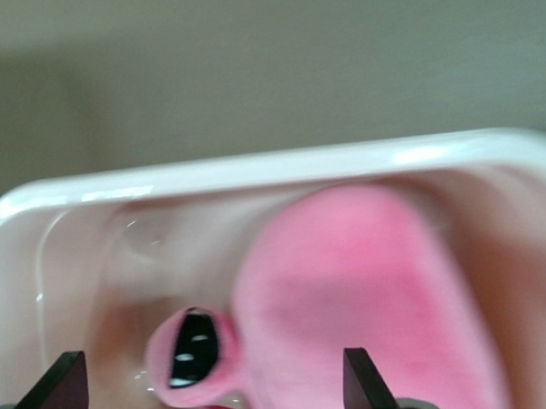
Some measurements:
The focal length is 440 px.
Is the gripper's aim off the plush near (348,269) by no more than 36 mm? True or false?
False.
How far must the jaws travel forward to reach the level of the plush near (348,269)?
0.104 m.
